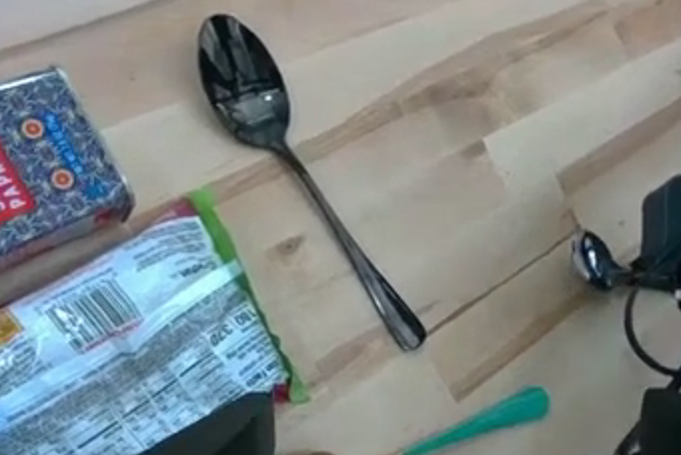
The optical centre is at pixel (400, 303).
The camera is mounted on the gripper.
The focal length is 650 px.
How far is the green food packet from the closed-fingertip point along each camera axis (x right, y down, z forward)? Report x, y, z in cm, measured from the fingertips.
=> (-12.9, 0.4, 15.1)
